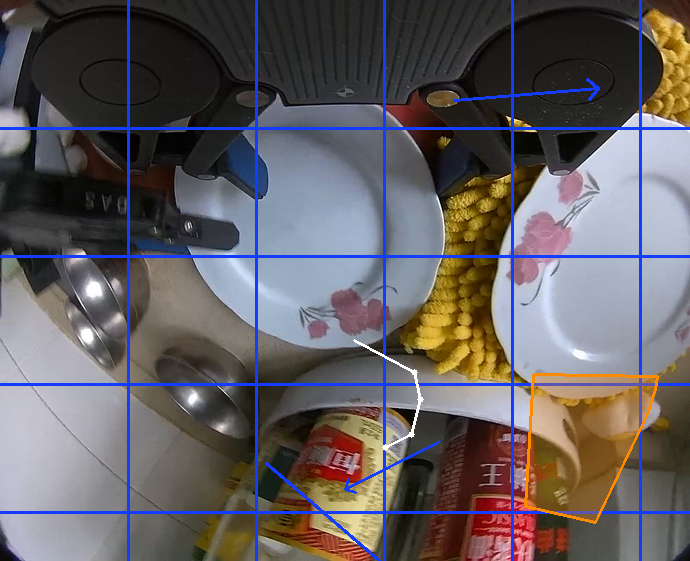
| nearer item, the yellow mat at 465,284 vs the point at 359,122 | the point at 359,122 |
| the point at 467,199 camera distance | 0.140 m |
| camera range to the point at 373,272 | 0.184 m |
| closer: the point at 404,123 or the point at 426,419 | the point at 404,123 |
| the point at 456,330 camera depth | 0.165 m |
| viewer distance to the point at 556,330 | 0.154 m |
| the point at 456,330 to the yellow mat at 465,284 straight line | 0.025 m |
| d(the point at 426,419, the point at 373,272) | 0.134 m |
